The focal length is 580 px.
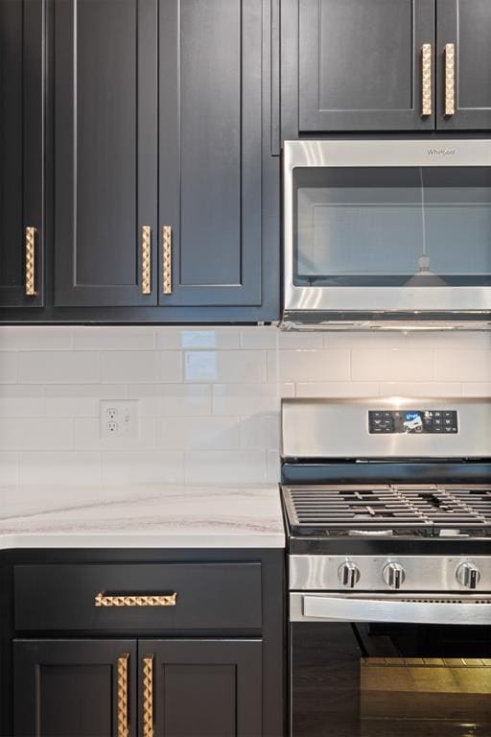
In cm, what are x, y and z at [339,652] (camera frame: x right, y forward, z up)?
(20, 123, -60)

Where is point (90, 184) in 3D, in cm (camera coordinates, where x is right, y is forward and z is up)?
(-40, 153, 48)

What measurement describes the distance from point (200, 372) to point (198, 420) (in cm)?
15

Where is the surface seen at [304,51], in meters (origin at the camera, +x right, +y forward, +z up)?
(0.15, 1.51, 0.82)

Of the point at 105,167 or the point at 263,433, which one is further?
the point at 263,433

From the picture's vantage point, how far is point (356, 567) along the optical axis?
1229 mm

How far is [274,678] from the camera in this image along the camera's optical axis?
1.27 m

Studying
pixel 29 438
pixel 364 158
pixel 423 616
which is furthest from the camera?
pixel 29 438

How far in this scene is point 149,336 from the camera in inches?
72.6

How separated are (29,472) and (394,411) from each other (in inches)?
45.1

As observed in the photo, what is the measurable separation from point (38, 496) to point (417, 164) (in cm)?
137

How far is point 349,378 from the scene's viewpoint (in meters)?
1.83

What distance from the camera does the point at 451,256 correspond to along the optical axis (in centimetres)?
148

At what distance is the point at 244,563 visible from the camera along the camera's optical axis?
127 centimetres

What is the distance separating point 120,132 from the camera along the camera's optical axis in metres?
1.52

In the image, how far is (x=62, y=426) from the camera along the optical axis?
6.04 feet

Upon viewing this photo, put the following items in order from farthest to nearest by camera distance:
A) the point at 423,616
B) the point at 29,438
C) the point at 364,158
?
1. the point at 29,438
2. the point at 364,158
3. the point at 423,616

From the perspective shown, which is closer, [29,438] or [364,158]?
[364,158]

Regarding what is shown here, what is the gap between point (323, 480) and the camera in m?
1.74

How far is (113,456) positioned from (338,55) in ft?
4.30

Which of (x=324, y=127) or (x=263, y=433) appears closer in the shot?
(x=324, y=127)

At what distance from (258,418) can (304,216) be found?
67 centimetres

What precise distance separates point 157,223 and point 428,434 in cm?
99
